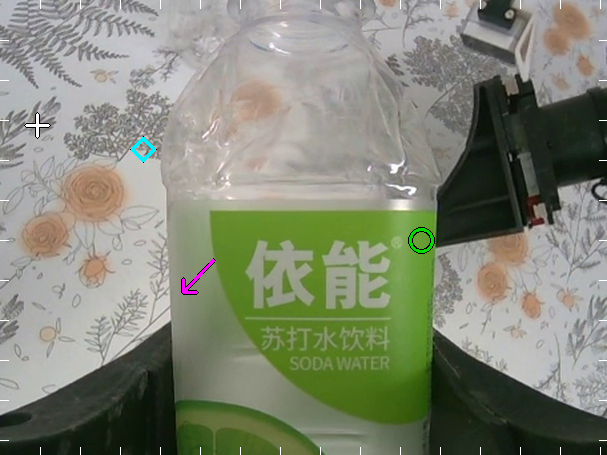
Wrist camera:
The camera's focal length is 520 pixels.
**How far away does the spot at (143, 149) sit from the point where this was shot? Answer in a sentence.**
It's about 14.7 inches away.

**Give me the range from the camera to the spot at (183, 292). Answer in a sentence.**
It's roughly 3.9 inches from the lens.

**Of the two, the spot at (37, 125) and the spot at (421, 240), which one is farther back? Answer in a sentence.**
The spot at (37, 125) is more distant.

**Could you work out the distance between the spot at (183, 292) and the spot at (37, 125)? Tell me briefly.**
About 12.4 inches, straight-line.

